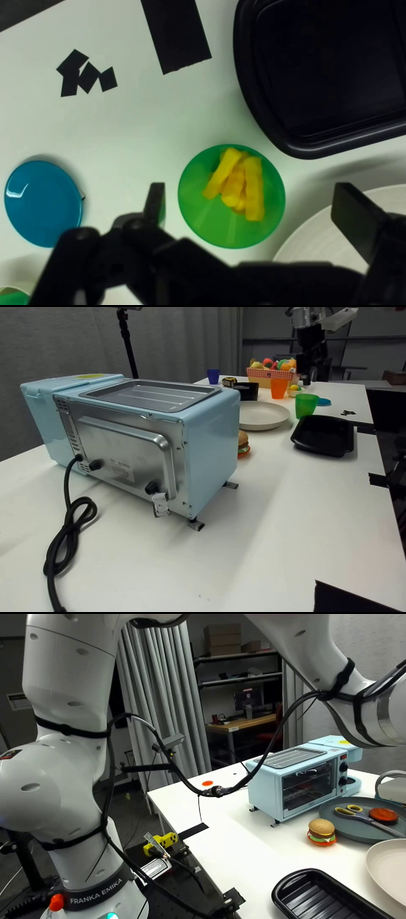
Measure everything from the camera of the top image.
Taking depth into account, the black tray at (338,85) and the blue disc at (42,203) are 32.2 cm apart.
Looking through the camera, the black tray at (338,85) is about 27.4 cm away.
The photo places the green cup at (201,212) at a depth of 25.0 cm.
